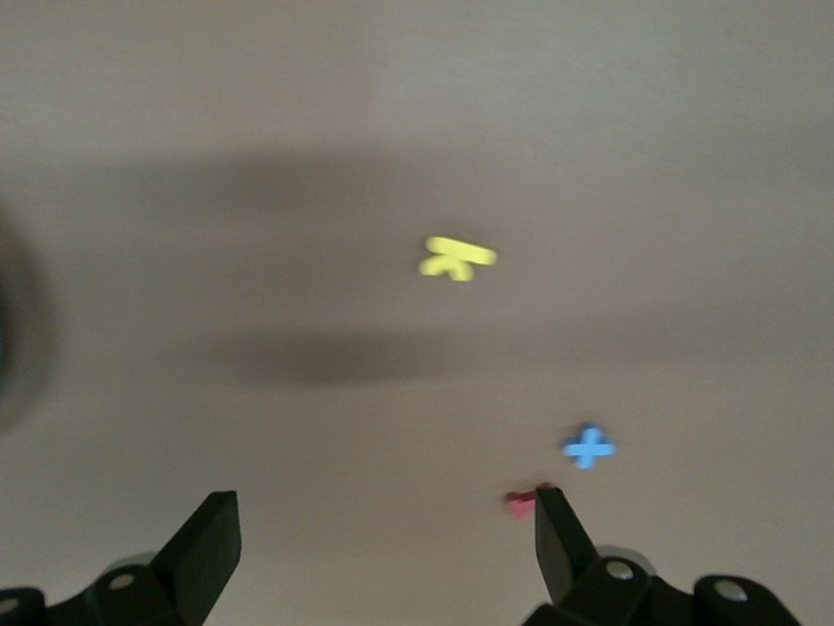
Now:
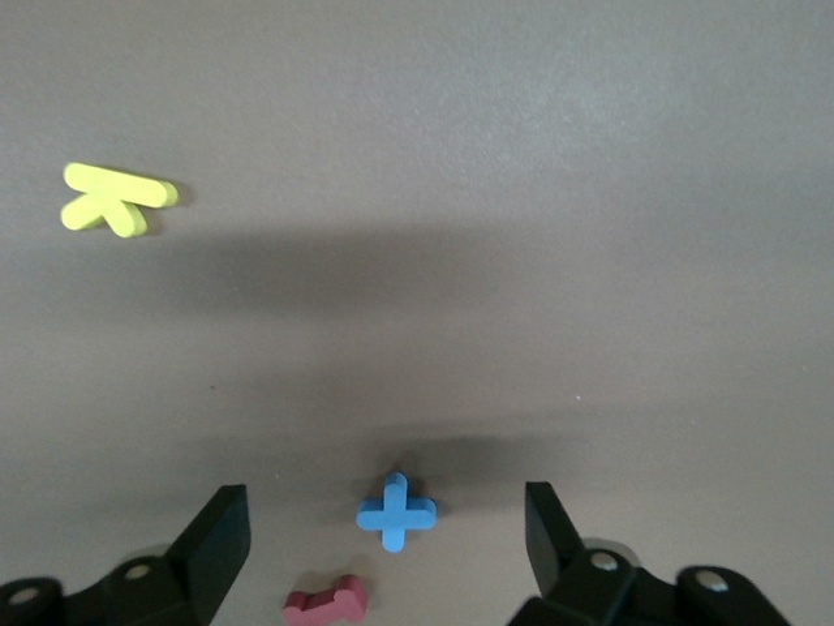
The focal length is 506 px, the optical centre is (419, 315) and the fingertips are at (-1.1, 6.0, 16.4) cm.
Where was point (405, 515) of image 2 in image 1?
[594, 447]
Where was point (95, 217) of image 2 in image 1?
[441, 269]
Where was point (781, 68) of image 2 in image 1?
out of view
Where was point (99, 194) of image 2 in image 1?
[446, 255]
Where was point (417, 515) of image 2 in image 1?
[602, 447]
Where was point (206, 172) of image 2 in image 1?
[513, 242]
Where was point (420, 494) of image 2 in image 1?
[605, 435]
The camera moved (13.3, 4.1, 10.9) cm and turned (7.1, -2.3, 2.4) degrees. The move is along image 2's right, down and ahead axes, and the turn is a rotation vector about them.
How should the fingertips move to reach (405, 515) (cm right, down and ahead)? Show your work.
In image 1: (594, 447)
Lens distortion: small
With the camera's turn undone = (594, 447) rotated by (-7.1, 2.3, -2.4) degrees = (632, 511)
Shift in x = 632 - 405 = 227 px
Pixels from centre = 632 - 419 = 213 px
Depth = (focal length × move right - pixels from centre × move ahead) / shift = (506 × 13.3 - 213 × 10.9) / 227 = (6729.8 - 2321.7) / 227 = 4408.1 / 227 = 19.4 cm
Right of the camera = (x - centre x) × depth / focal length = (405 - 419) × 19.4 / 506 = -0.5 cm
Down from the camera = (y - centre y) × depth / focal length = (515 - 315) × 19.4 / 506 = 7.7 cm
Offset = (right, down, depth) - fingertips = (-0.5, 7.7, 19.4) - (-1.1, 6.0, 16.4) = (0.6, 1.7, 3.0) cm
Between the fingers? no
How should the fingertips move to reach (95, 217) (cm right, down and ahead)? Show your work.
In image 1: (441, 269)
Lens distortion: small
With the camera's turn undone = (441, 269) rotated by (-7.1, 2.3, -2.4) degrees = (461, 330)
Shift in x = 461 - 95 = 366 px
Pixels from centre = 461 - 419 = 42 px
Depth = (focal length × move right - pixels from centre × move ahead) / shift = (506 × 13.3 - 42 × 10.9) / 366 = (6729.8 - 457.8) / 366 = 6272 / 366 = 17.1 cm
Right of the camera ≈ -11.1 cm
Down from the camera ≈ -3.4 cm
Offset = (right, down, depth) - fingertips = (-11.1, -3.4, 17.1) - (-1.1, 6.0, 16.4) = (-10.0, -9.4, 0.7) cm
Between the fingers? no
